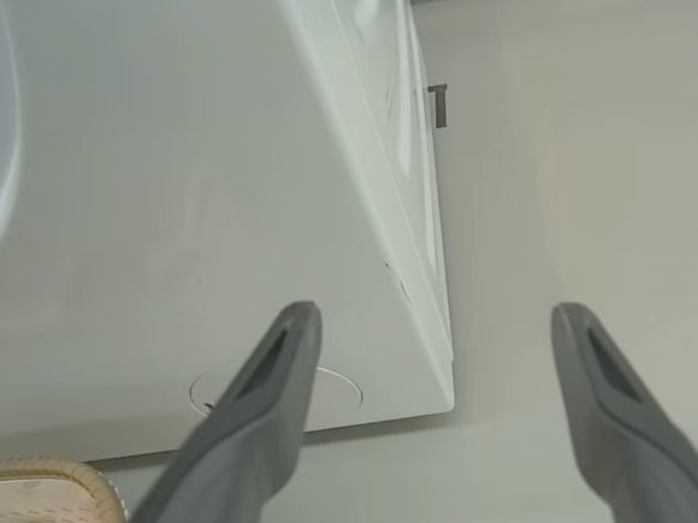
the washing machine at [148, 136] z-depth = 23.2 cm
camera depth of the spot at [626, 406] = 8.2 cm
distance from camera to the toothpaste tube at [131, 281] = Not found
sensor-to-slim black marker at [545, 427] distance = No slim black marker in view
